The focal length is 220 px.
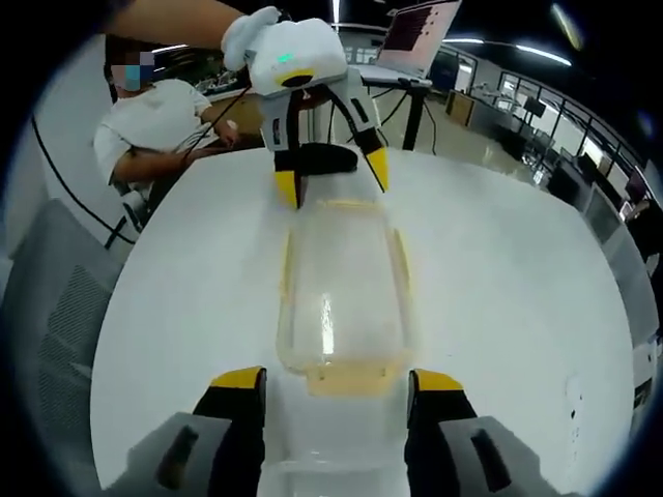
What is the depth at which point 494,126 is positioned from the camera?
2657mm

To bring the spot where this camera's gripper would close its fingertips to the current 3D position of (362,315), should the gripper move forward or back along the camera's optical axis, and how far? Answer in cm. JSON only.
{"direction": "forward", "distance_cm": 5.0}

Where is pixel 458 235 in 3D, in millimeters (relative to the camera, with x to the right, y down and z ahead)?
(157, -37, 239)

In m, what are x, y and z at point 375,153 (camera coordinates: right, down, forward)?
(0.041, -0.105, 0.185)

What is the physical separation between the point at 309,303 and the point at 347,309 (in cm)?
3.3

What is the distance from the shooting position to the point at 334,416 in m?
0.130

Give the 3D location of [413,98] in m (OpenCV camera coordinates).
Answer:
(0.221, -0.450, 0.435)

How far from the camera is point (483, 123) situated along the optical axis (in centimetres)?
270.3

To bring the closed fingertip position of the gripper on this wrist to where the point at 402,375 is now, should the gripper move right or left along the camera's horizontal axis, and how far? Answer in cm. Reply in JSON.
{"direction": "right", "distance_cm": 4.3}

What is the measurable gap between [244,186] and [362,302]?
0.766 ft

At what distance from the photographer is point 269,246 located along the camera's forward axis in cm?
21.9

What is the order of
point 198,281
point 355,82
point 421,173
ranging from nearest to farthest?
point 355,82
point 198,281
point 421,173

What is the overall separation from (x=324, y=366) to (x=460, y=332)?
125 millimetres

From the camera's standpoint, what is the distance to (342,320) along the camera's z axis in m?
0.175

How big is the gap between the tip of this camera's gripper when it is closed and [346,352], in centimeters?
3.3

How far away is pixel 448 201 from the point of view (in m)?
0.280

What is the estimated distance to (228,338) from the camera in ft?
0.530

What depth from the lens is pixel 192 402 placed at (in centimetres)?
12.4

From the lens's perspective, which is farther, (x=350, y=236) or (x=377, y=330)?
(x=350, y=236)

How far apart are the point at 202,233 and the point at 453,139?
3.422 m

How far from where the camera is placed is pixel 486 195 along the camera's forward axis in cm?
30.5

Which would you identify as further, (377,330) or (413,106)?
(413,106)

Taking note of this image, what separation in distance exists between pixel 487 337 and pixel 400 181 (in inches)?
9.53

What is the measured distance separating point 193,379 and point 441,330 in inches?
8.61

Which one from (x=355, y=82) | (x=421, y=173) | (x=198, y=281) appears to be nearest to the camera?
(x=355, y=82)

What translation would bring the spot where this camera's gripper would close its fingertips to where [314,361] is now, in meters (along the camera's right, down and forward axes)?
(-0.025, 0.018, 0.026)

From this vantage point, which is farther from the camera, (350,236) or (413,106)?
(413,106)
